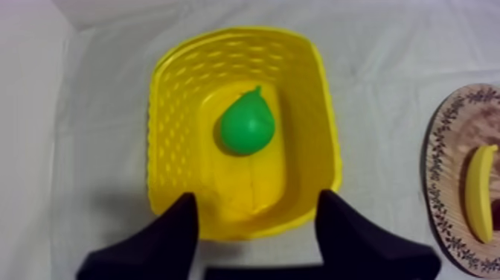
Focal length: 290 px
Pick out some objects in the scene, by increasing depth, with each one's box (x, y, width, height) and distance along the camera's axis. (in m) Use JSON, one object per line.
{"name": "yellow toy banana", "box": [465, 145, 33, 99], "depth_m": 0.304}
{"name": "green toy pear", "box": [220, 86, 55, 69], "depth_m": 0.335}
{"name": "brown patterned plate", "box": [423, 84, 77, 195], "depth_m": 0.370}
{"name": "yellow plastic basket", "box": [147, 27, 194, 214], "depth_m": 0.375}

